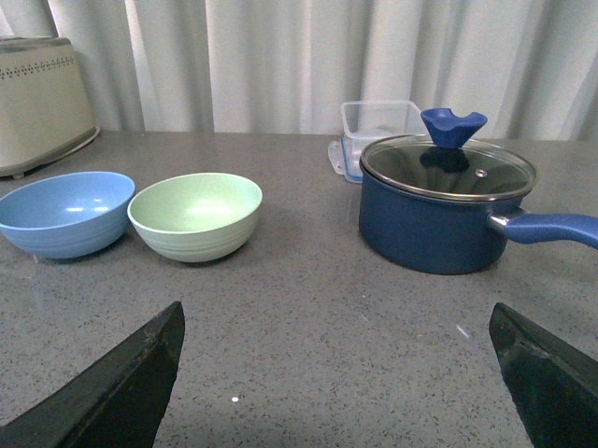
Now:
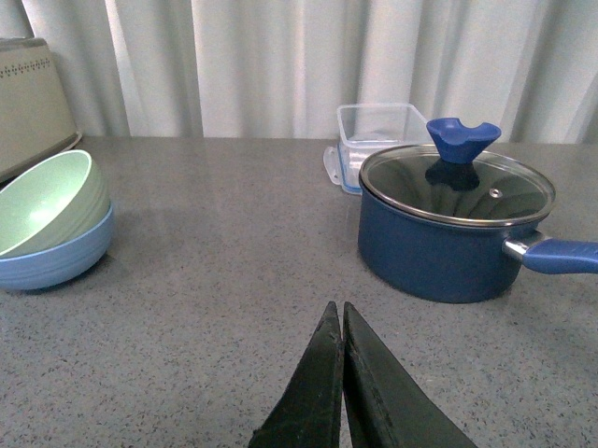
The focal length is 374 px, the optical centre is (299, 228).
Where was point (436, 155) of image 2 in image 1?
[431, 143]
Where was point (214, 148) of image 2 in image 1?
[224, 142]
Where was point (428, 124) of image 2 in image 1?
[422, 113]
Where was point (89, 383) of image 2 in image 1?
[119, 333]
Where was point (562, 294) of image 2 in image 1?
[544, 268]
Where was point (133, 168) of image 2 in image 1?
[149, 159]
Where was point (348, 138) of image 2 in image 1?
[352, 132]
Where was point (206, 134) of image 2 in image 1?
[216, 130]
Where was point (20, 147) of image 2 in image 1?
[45, 138]
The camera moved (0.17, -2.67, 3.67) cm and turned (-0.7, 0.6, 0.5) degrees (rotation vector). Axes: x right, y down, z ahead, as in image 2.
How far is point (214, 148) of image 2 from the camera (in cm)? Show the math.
Same point in image 1: (224, 142)
Lens distortion: small
With the camera's turn undone = (224, 142) rotated by (0.7, -0.6, -0.5) degrees = (219, 138)
Shift in y = 138 − 148 = -10 px
Pixels from centre = 138 − 228 = -90 px
Depth = (focal length × move down − pixels from centre × move ahead) ÷ shift = (374 × (-2.67) − (-90) × 3.67) ÷ (-10) = (-998.58 − (-330.3)) ÷ (-10) = -668.28 ÷ (-10) = 66.8 cm
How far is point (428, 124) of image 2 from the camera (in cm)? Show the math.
Same point in image 1: (422, 113)
Lens distortion: small
With the camera's turn undone = (422, 113) rotated by (0.7, -0.6, -0.5) degrees = (417, 107)
Shift in y = 107 − 124 = -17 px
Pixels from centre = 107 − 228 = -121 px
Depth = (focal length × move down − pixels from centre × move ahead) ÷ shift = (374 × (-2.67) − (-121) × 3.67) ÷ (-17) = (-998.58 − (-444.07)) ÷ (-17) = -554.51 ÷ (-17) = 32.6 cm
